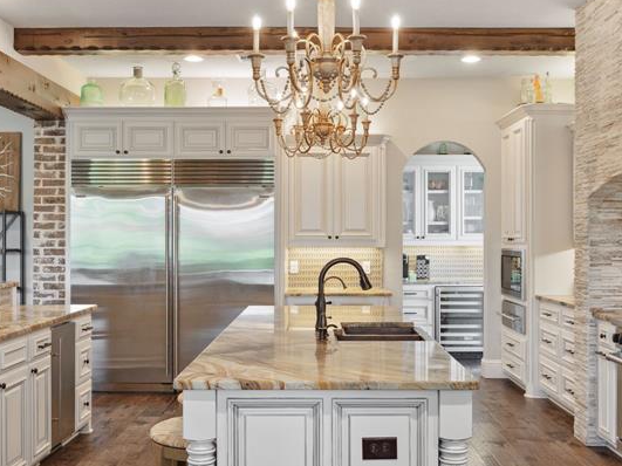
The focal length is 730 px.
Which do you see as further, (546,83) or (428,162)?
(428,162)

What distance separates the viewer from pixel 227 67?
6.74 meters

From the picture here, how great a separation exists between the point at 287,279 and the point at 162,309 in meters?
1.17

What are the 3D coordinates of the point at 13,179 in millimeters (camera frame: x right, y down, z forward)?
(-2779, -498, 6883)

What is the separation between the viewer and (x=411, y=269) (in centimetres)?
835

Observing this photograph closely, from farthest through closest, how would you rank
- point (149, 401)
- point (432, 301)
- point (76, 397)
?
point (432, 301), point (149, 401), point (76, 397)

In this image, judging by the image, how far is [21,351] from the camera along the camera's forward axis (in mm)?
4032

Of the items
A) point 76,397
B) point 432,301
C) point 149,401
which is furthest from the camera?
point 432,301

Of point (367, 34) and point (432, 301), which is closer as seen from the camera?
point (367, 34)

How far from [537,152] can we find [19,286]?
190 inches

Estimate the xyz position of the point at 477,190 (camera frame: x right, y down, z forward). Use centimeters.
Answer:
(191, -49, 834)

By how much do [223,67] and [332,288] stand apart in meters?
2.27

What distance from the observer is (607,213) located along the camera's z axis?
4753 mm

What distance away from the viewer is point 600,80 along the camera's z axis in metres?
4.68

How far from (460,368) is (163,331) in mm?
4247

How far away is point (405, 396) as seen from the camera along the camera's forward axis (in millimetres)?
2558

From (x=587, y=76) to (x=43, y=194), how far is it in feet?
15.6

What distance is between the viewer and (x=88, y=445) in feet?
16.0

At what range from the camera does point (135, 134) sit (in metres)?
6.57

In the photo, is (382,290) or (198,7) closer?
(198,7)

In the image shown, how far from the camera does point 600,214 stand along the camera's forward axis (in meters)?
4.77

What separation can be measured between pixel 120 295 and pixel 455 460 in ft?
14.9

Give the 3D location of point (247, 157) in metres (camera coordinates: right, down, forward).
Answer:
(-0.56, -0.67, 6.53)
